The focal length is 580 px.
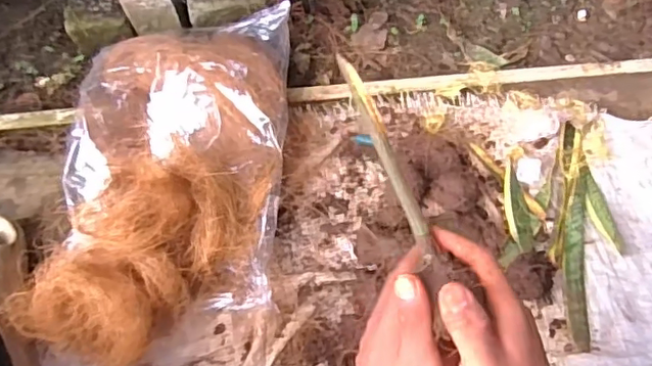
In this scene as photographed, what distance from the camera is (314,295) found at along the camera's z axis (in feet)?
2.512

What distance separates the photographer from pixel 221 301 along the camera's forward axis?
761 mm

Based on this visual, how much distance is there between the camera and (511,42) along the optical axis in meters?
0.913

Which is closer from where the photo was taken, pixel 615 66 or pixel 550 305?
pixel 550 305

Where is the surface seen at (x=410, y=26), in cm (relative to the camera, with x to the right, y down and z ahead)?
(14.2, -26.2, 95.2)

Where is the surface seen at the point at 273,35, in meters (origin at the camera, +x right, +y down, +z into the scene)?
(-0.081, -0.232, 0.912)

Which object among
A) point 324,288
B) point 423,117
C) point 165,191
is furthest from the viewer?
point 423,117

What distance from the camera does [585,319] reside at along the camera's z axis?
731mm

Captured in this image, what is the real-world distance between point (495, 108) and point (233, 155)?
1.315ft

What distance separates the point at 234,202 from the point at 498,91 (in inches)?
17.42

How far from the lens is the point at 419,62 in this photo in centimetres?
92.5

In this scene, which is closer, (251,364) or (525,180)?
(251,364)

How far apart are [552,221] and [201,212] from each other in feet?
1.541

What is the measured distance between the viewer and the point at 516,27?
931 millimetres

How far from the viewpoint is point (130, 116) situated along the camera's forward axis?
2.778 feet

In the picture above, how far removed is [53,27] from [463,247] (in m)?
0.916

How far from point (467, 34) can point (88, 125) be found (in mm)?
598

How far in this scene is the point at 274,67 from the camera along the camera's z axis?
2.809 ft

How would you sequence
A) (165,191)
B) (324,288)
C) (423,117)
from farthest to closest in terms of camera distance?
1. (423,117)
2. (324,288)
3. (165,191)

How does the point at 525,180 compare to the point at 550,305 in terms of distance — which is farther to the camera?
the point at 525,180

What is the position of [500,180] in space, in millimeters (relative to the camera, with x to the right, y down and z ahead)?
(254, -4, 825)

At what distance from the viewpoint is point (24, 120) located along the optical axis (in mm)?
885

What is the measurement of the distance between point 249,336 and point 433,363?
0.442 meters
